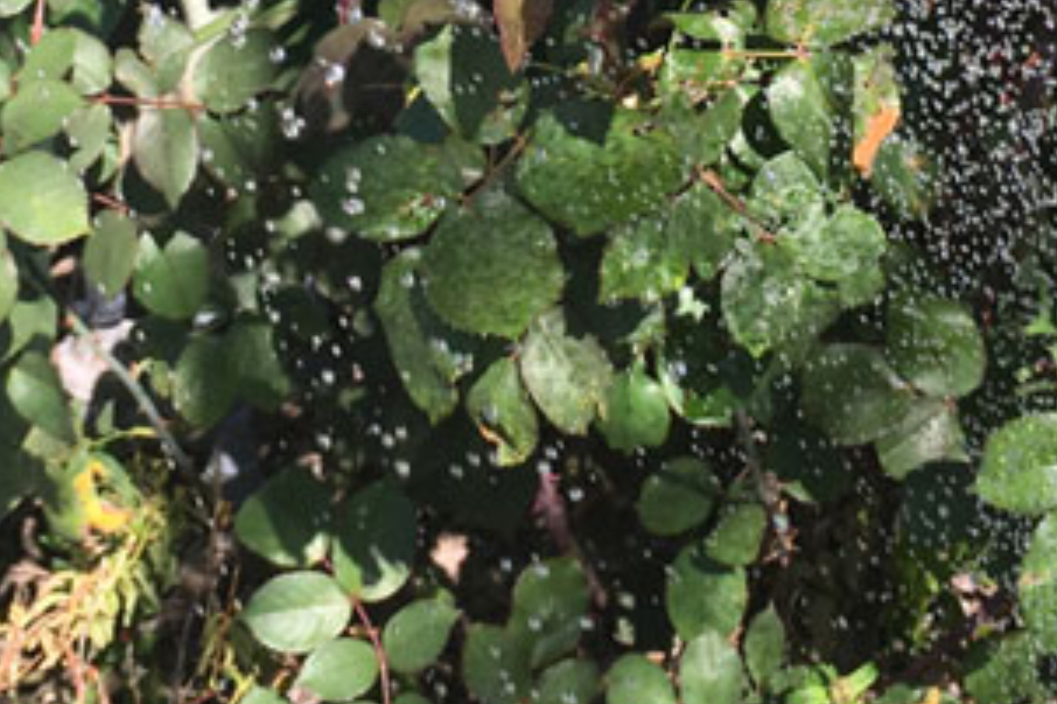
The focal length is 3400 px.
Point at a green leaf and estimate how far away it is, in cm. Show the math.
Location: (491, 267)
Edge pixels: (488, 334), (495, 187)
Span in the image = √((495 − 488)² + (334 − 187)²) = 147 px
True span ≈ 3.9 cm
Distance = focal length × true span / span in the image = 3400 × 3.9 / 147 = 90.2 cm
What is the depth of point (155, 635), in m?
1.208
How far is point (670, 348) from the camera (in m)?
0.989
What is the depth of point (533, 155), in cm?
90.5
